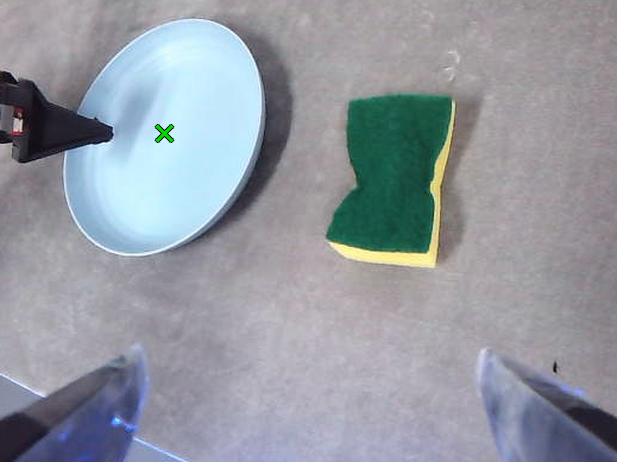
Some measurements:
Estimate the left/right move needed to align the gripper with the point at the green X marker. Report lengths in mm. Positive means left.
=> +126
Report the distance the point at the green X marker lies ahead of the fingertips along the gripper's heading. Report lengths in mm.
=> 346
